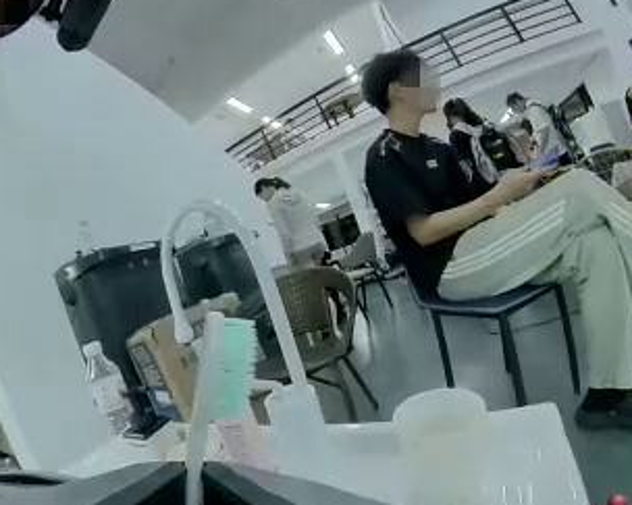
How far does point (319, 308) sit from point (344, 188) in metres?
4.796

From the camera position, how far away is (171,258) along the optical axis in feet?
1.359

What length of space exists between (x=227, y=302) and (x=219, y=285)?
0.454m

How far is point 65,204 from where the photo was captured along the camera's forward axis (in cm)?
129.1

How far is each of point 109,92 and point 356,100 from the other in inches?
188.22

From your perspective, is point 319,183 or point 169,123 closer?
point 169,123

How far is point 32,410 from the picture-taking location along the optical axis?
0.467 m

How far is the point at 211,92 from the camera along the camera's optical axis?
5.934m

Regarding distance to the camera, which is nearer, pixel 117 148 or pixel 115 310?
pixel 115 310

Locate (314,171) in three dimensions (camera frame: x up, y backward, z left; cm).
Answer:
(146.8, -595.0, -1.6)

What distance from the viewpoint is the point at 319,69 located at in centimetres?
614.5

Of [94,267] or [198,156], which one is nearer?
[94,267]

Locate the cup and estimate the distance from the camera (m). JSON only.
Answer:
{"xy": [439, 412], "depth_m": 0.278}

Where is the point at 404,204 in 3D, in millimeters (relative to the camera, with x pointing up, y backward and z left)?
(152, -1066, -282)

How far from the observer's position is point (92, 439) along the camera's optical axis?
58.5cm

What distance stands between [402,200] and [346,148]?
5.057 m

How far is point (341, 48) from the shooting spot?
5.999 meters

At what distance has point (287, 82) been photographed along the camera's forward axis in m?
6.228
